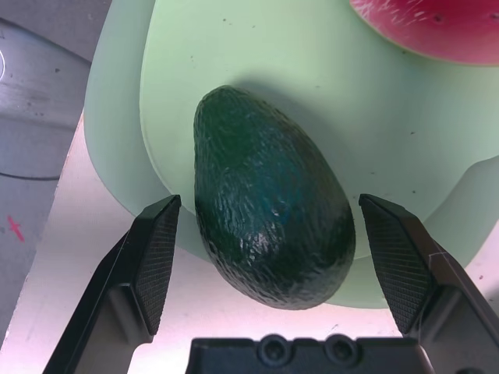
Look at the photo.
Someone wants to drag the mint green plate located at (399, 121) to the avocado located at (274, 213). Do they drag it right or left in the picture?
left
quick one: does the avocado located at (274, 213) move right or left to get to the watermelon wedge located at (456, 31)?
right
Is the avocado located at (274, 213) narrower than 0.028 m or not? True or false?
false
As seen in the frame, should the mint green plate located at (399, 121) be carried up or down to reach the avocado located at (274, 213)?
down
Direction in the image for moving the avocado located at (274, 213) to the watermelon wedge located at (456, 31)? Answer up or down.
up
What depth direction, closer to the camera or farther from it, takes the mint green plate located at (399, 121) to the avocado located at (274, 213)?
closer
